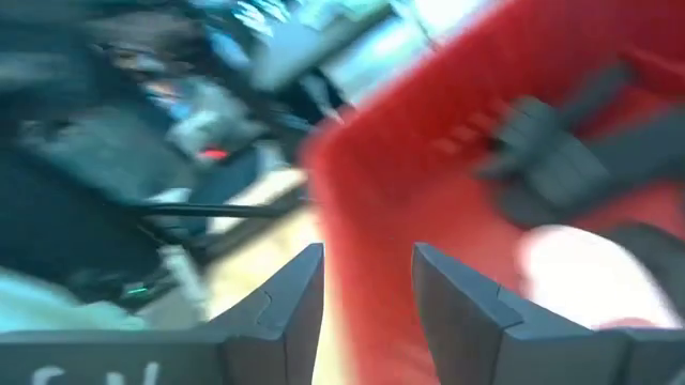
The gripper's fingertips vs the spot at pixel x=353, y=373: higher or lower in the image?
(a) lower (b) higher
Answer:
(b)
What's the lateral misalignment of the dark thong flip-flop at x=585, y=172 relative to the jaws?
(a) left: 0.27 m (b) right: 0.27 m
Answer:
(b)
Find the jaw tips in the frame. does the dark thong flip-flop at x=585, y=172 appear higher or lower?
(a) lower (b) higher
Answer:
(b)
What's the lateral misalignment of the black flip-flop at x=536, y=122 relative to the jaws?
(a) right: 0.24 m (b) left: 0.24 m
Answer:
(a)
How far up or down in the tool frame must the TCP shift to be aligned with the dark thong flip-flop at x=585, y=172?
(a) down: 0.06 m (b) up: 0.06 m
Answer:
(a)
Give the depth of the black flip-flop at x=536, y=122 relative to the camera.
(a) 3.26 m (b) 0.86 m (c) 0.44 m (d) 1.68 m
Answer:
(c)
